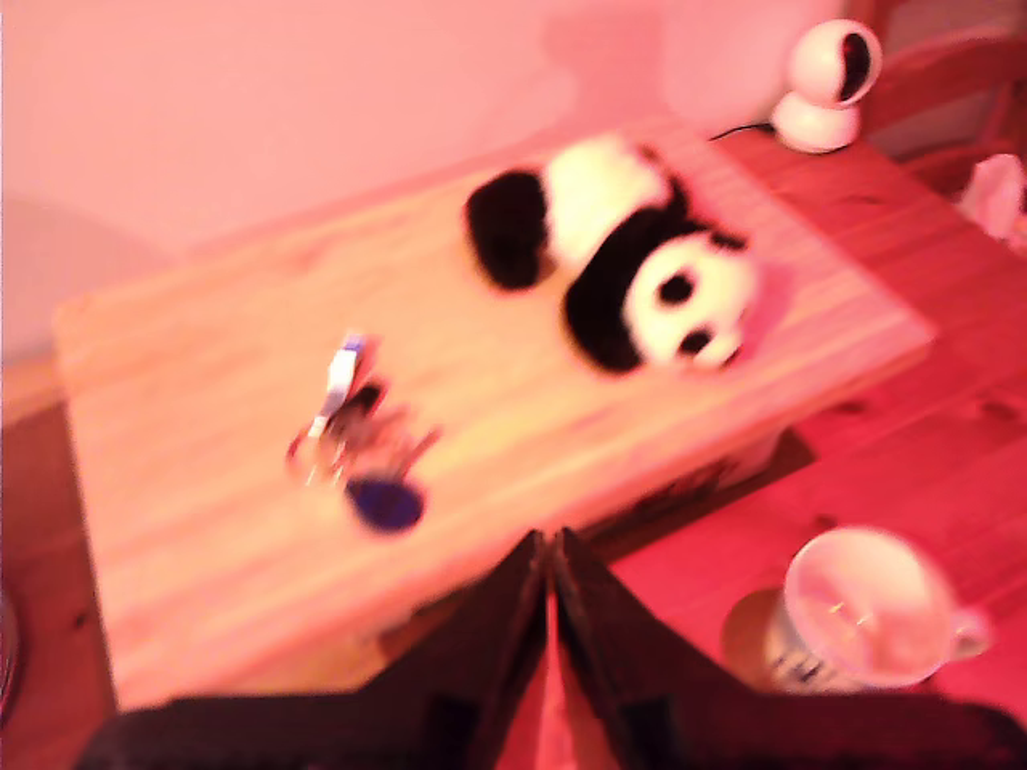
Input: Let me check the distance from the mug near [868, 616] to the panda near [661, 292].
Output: 0.226 m.
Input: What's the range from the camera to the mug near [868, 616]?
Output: 0.423 m.
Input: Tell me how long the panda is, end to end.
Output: 0.174 m.
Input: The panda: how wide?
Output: 0.100 m.
